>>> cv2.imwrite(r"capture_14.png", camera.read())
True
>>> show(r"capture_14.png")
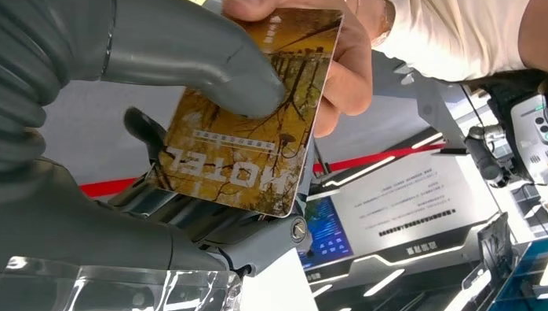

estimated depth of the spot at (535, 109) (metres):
1.50
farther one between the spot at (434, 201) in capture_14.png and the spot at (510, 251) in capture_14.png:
spot at (434, 201) in capture_14.png
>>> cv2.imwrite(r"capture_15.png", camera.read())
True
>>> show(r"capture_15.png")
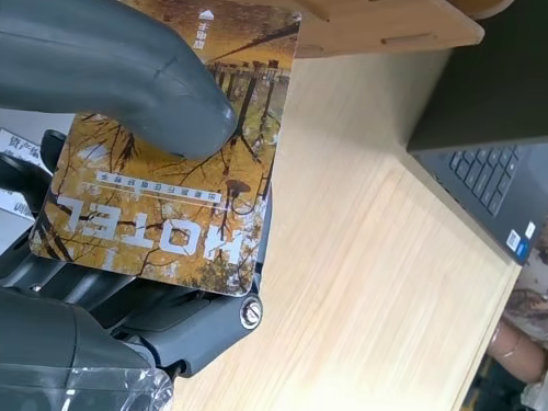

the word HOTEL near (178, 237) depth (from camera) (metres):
0.12
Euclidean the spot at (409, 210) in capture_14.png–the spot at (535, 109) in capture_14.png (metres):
6.23
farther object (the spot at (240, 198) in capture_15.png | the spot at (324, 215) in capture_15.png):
spot at (324, 215) in capture_15.png
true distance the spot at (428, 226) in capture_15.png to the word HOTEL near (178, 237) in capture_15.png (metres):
0.34
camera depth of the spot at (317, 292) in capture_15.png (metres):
0.35
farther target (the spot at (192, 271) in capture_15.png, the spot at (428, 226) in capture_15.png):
spot at (428, 226) in capture_15.png
